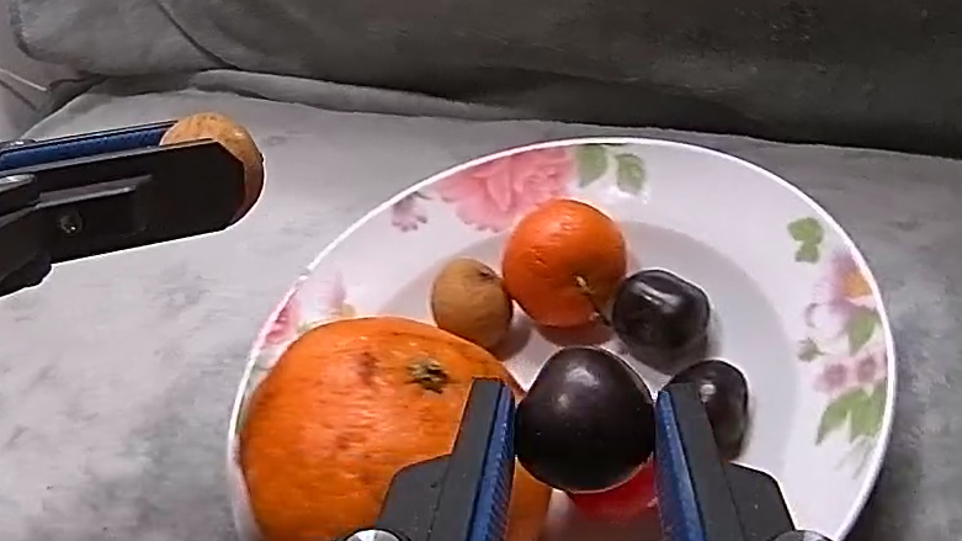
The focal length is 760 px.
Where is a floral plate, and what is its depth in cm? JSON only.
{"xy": [830, 323], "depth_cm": 18.5}
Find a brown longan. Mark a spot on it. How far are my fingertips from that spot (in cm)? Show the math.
Where the fingertips would meet: at (580, 421), depth ≈ 12.9 cm
Brown longan: at (469, 301), depth ≈ 22.0 cm
Forward = object depth − fingertip depth = 22.0 − 12.9 = 9.1 cm
Right of the fingertips ≈ -3.2 cm
Down from the fingertips ≈ -1.1 cm
Straight-line distance = √(forward² + right² + down²) = √(9.1² + (-3.2)² + (-1.1)²) = 9.7 cm
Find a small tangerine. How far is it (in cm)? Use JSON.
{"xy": [565, 261], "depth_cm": 21.4}
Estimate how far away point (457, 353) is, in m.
0.164
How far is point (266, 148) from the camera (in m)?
0.356
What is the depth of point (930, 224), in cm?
23.4
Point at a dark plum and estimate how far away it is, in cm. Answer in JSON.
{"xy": [584, 422], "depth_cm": 11.9}
